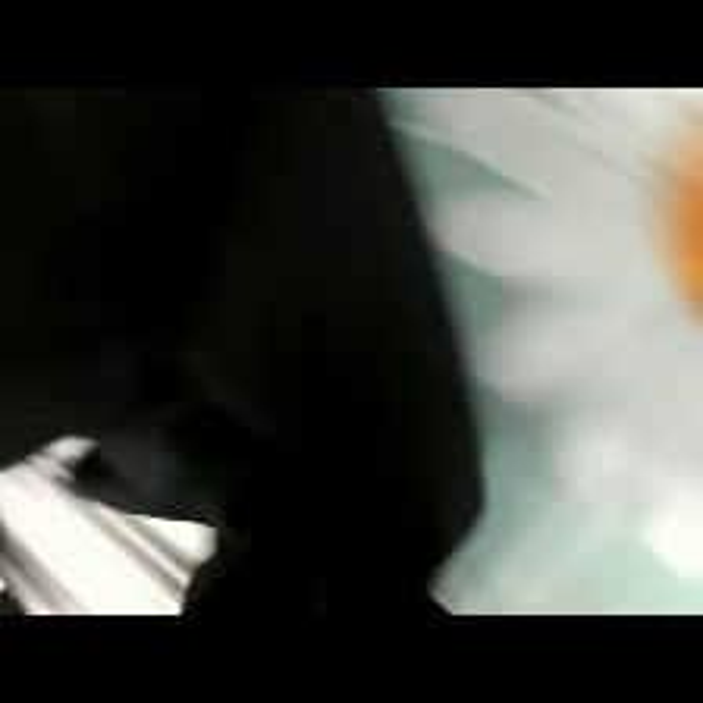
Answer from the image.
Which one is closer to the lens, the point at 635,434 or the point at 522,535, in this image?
The point at 635,434
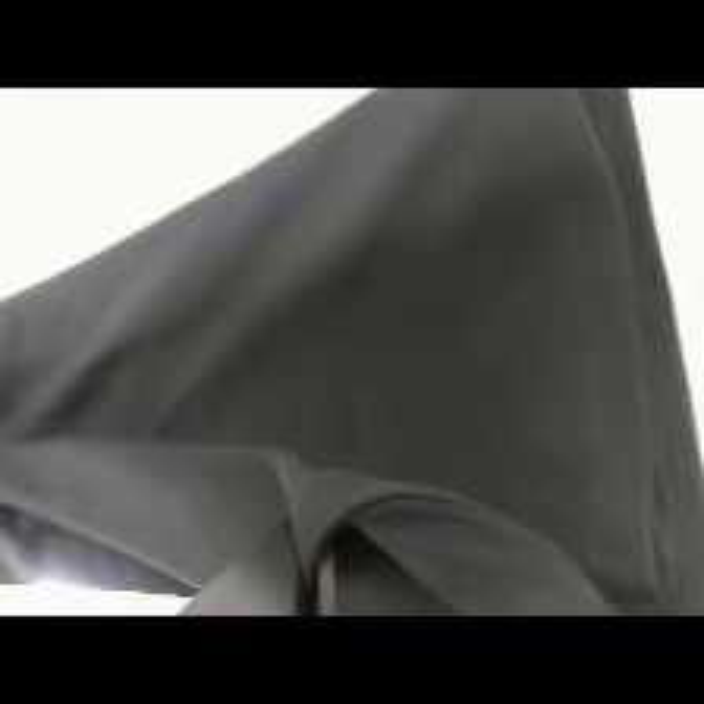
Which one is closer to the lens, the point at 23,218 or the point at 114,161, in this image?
The point at 114,161
